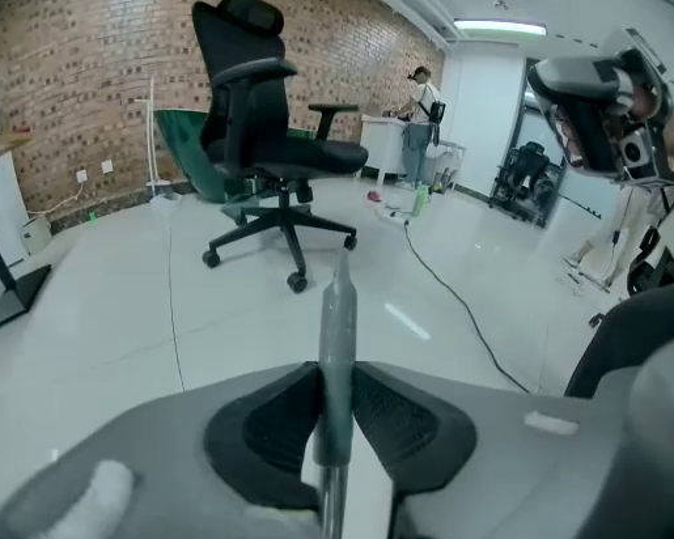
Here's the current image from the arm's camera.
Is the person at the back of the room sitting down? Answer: No, they're standing.
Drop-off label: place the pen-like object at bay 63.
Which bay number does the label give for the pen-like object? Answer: Bay 63
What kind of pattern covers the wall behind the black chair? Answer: It has a brick pattern in mixed brownish tones.
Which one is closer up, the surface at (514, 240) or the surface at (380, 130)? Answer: The surface at (514, 240) is nearer the lens.
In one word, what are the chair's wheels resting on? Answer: Floor
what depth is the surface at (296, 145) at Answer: Maybe 0.44 m.
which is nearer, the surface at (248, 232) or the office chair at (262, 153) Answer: That would be the office chair at (262, 153).
